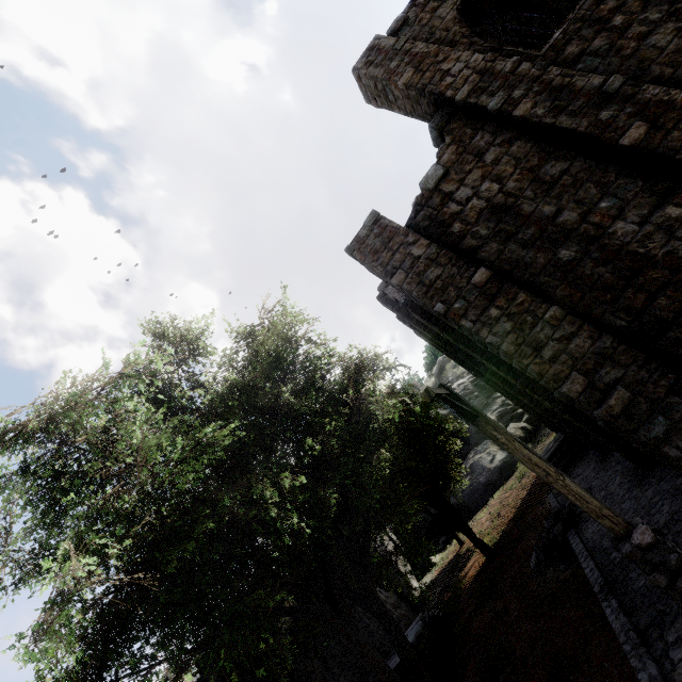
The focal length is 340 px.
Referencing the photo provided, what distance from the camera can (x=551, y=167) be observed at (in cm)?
770

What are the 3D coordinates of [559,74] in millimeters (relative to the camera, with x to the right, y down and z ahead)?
(4949, -6033, 7707)

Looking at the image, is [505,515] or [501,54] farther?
[505,515]

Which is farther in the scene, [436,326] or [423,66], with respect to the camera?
[436,326]

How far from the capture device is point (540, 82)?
786cm

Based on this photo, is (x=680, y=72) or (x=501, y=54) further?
(x=501, y=54)

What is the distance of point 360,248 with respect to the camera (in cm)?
919

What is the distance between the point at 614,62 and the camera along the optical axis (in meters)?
7.57

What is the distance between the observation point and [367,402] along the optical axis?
31.9 ft

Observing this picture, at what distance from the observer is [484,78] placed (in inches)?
336

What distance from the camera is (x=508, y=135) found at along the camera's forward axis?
8.27 m

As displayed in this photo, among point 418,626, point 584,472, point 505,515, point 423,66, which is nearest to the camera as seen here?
point 423,66

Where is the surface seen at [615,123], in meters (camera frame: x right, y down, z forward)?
(5.64, -4.48, 7.00)

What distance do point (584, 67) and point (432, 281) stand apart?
235 inches

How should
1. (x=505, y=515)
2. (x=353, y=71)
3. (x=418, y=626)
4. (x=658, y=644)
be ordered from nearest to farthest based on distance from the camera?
1. (x=658, y=644)
2. (x=353, y=71)
3. (x=418, y=626)
4. (x=505, y=515)

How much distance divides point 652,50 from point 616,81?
122 centimetres

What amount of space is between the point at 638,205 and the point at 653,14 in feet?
14.9

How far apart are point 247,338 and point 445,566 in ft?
78.1

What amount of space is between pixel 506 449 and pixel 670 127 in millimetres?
6952

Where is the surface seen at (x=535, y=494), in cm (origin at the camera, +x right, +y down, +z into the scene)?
(1079, 854, 1892)

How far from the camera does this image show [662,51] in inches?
283

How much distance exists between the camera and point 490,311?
739 centimetres

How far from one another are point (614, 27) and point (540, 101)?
2.39 m
